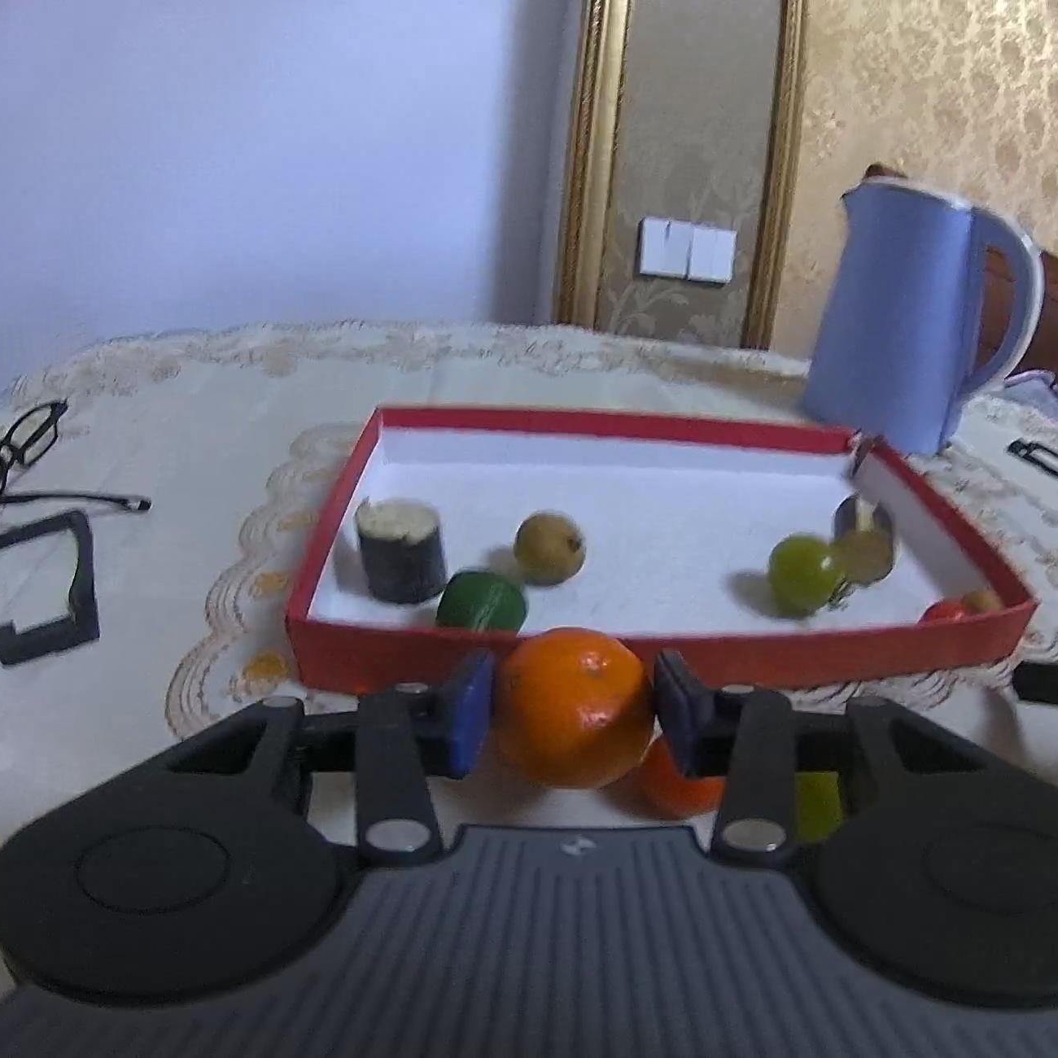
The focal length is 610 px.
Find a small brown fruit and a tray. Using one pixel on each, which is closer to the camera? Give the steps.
Small brown fruit: pixel (546, 548), depth ≈ 24.0 cm
Tray: pixel (682, 509), depth ≈ 32.1 cm
Depths: 24.0 < 32.1
Closer: small brown fruit
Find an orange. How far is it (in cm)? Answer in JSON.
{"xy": [574, 703], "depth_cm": 12.9}
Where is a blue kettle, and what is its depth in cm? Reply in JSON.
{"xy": [894, 373], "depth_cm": 44.0}
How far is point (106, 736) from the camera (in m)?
0.149
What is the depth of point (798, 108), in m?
0.815
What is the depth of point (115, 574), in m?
0.220
